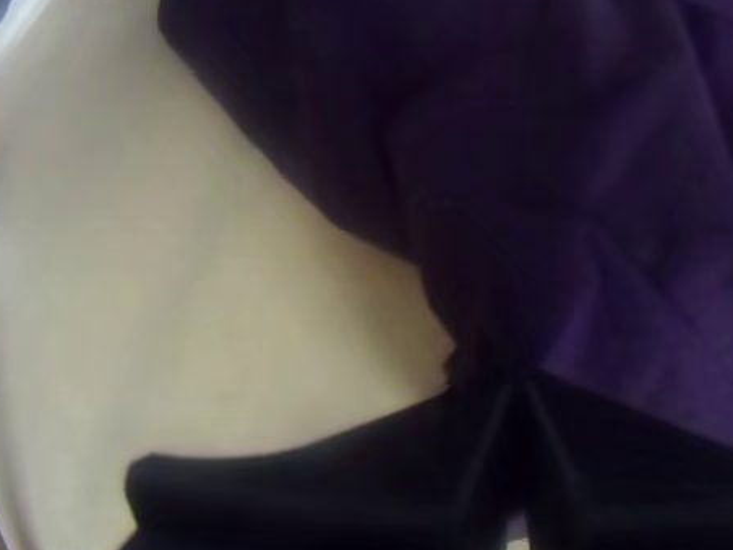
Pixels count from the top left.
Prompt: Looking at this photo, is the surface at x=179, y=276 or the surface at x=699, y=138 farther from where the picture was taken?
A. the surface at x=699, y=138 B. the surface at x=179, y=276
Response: B

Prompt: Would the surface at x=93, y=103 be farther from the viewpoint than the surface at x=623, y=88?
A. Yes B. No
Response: A

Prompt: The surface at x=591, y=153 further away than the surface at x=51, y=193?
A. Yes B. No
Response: B

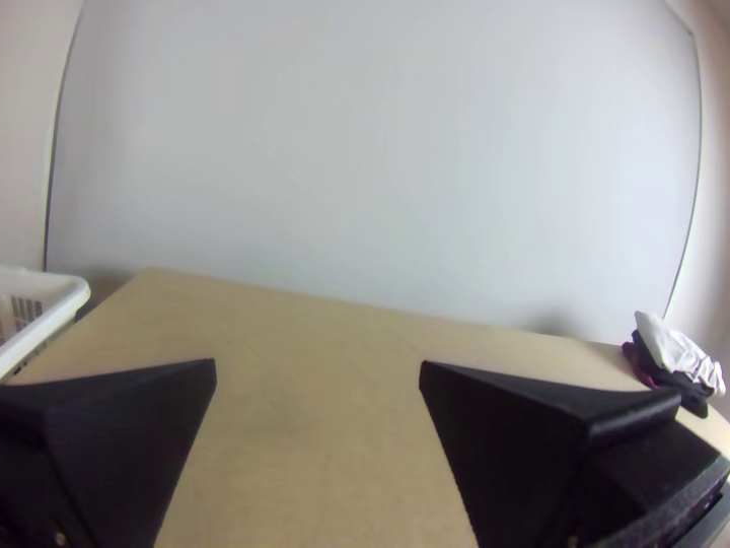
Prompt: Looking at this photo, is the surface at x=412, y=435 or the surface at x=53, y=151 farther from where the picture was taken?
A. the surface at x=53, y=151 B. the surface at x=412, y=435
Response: A

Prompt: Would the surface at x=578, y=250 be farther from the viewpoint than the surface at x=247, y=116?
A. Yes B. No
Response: A

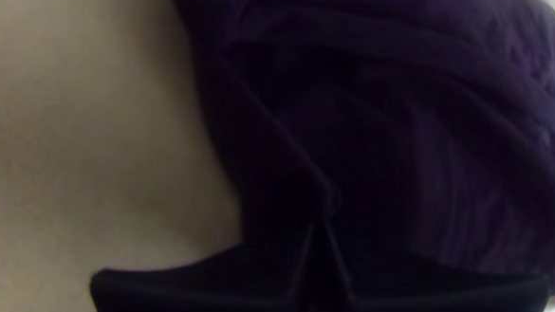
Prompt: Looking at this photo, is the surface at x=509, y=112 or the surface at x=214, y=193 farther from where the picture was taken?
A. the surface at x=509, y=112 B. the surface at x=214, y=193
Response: A

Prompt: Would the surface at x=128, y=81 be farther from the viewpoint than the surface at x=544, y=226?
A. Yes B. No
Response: B

